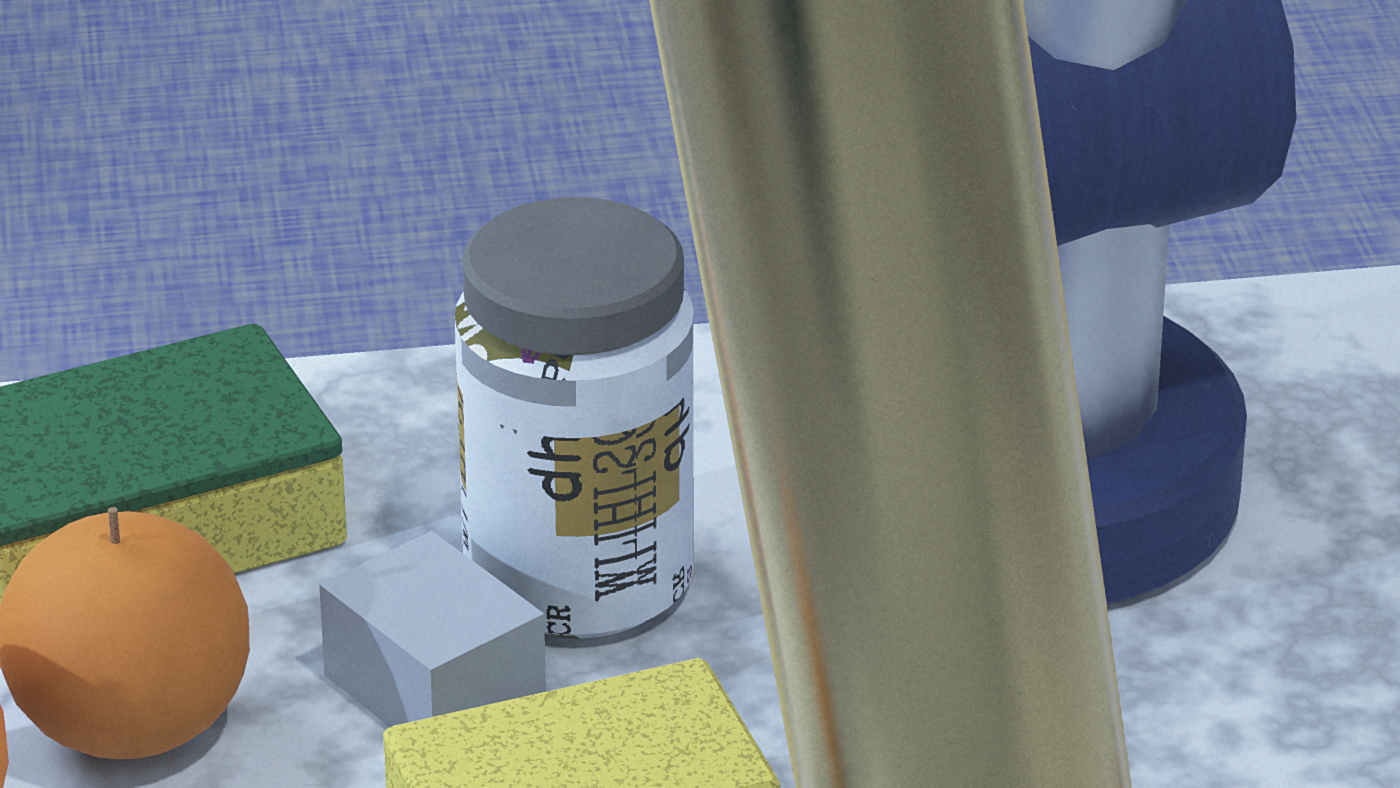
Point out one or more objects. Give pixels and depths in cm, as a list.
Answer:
- jar (578,412): 122.7 cm

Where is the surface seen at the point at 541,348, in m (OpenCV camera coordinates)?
(-0.042, -0.012, 1.220)

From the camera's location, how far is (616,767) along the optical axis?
116.7 cm

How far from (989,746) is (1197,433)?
0.511 m

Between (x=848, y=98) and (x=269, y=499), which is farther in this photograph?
(x=269, y=499)

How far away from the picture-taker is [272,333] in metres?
2.616

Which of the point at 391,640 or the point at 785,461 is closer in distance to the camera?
the point at 785,461

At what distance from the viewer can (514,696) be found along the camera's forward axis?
1.242 meters

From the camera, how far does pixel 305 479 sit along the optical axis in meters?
1.293

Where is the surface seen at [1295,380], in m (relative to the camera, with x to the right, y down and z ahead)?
(0.180, -0.004, 1.383)

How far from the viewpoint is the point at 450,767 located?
1.167 m

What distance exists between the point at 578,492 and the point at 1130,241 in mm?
166

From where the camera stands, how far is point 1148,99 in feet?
3.993

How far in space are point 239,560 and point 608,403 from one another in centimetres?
13.5

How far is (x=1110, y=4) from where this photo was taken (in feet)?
3.928

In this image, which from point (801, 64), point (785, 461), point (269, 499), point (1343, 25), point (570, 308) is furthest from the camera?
point (1343, 25)

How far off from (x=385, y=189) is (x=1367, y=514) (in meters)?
1.478

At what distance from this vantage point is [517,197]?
273.7 cm
